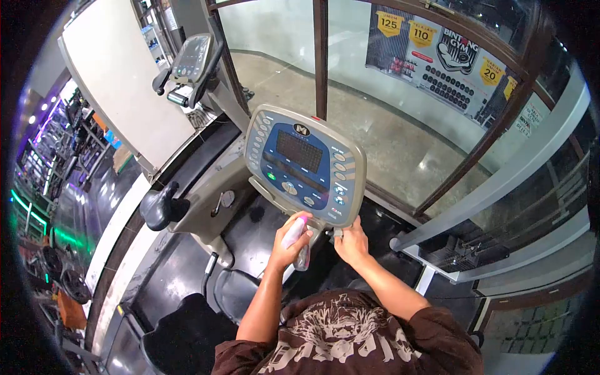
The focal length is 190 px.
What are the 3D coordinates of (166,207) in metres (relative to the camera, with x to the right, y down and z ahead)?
(-0.843, 0.107, 0.913)

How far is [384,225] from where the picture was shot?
155.4cm

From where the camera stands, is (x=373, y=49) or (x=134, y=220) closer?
(x=134, y=220)

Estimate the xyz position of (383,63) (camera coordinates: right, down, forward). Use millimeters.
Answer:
(1040, -1753, 2133)

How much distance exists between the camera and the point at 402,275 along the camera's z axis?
1.45m

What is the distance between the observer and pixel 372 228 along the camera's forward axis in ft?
5.17

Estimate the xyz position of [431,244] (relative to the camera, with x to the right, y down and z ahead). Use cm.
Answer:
(88.8, 40.2, 115.7)

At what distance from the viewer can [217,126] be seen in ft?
5.93

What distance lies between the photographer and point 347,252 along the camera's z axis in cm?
48.7

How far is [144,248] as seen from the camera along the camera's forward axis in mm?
1553

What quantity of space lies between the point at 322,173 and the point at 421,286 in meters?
1.53

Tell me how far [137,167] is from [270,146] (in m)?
2.19

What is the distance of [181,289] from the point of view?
54.84 inches

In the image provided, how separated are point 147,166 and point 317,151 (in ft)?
6.09

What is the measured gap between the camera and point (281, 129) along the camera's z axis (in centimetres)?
43.1

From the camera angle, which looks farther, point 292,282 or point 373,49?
point 373,49

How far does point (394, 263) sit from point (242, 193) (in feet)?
4.78

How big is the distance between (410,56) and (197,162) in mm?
2833

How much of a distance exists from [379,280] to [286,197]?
13.19 inches

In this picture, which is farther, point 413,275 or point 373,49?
point 373,49

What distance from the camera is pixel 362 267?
459mm
